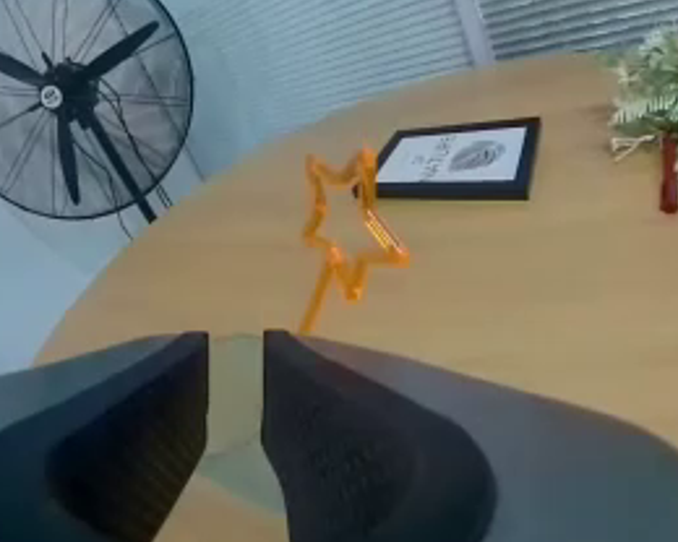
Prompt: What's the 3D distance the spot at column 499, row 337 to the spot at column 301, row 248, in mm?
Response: Approximately 238 mm.

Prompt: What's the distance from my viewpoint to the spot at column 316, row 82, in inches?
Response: It's 37.3 in away.

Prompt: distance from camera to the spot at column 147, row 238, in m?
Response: 0.614 m from the camera.

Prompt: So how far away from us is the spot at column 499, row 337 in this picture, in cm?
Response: 30.2 cm.

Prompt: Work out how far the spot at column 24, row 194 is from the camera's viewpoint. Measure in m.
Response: That's 0.918 m.

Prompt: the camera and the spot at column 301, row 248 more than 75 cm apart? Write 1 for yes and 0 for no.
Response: 0

